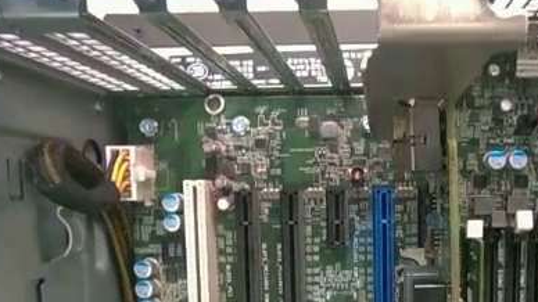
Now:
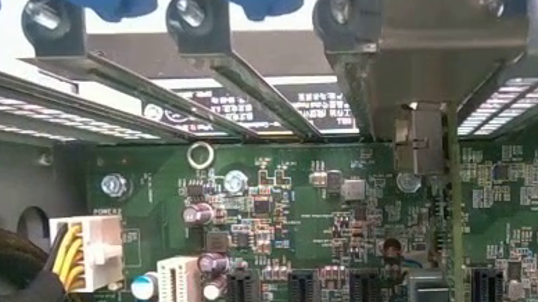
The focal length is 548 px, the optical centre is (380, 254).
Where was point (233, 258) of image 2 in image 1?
[238, 182]
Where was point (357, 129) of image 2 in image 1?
[331, 84]
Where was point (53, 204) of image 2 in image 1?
[104, 139]
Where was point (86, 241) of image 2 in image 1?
[132, 163]
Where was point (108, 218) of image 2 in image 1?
[145, 150]
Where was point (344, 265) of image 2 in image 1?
[322, 187]
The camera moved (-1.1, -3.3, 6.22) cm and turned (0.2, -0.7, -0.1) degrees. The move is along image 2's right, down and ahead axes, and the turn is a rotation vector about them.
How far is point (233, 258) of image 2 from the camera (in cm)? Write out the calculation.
Same point in image 1: (238, 182)
Lens distortion: small
Corrected for the turn = (238, 182) rotated by (-0.2, 0.7, 0.1) degrees = (245, 184)
Parallax in y = 184 - 258 = -74 px
Pixels from centre = 184 - 254 = -70 px
Depth = (focal length * move down - pixels from centre * move ahead) / parallax = (548 * (-3.3) - (-70) * 6.22) / (-74) = (-1808.4 - (-435.4)) / (-74) = -1373 / (-74) = 18.6 cm
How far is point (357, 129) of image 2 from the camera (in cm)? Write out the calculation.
Same point in image 1: (331, 84)
Lens distortion: small
Corrected for the turn = (331, 84) rotated by (-0.2, 0.7, 0.1) degrees = (338, 86)
Parallax in y = 86 - 129 = -43 px
Pixels from centre = 86 - 254 = -168 px
Depth = (focal length * move down - pixels from centre * move ahead) / parallax = (548 * (-3.3) - (-168) * 6.22) / (-43) = (-1808.4 - (-1044.96)) / (-43) = -763.44 / (-43) = 17.8 cm
